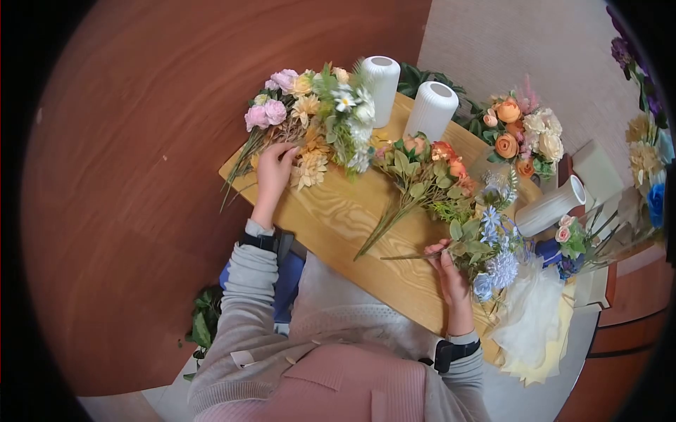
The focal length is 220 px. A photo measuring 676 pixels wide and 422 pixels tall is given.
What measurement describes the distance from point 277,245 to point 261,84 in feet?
1.44

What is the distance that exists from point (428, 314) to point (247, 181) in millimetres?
544

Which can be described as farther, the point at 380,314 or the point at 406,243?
the point at 380,314

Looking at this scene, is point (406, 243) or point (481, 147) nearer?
point (406, 243)

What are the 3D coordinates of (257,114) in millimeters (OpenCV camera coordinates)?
(-218, -226, 426)

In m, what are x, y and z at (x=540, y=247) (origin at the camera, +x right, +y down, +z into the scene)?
(0.571, 0.107, 0.459)

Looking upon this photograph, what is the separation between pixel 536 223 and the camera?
1.439ft

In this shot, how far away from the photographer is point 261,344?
0.23 m

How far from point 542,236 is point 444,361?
0.49 metres

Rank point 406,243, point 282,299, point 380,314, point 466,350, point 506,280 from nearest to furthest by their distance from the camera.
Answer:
point 506,280, point 466,350, point 406,243, point 380,314, point 282,299

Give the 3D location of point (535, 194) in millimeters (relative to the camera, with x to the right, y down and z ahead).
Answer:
(625, -62, 536)

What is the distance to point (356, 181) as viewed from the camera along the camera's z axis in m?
0.51

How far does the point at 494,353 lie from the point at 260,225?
2.018 feet

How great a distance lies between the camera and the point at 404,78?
1.18 meters

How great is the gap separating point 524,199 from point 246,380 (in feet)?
2.62

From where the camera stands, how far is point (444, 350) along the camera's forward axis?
31.5 cm

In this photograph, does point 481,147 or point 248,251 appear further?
point 481,147

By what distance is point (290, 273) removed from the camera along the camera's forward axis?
2.210 feet

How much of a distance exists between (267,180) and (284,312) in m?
0.51

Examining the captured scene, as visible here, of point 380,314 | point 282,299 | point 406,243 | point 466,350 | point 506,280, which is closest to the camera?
point 506,280

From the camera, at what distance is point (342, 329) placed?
1.710ft

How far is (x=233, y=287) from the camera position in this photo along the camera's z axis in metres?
0.34

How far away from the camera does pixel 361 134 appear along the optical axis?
0.40m
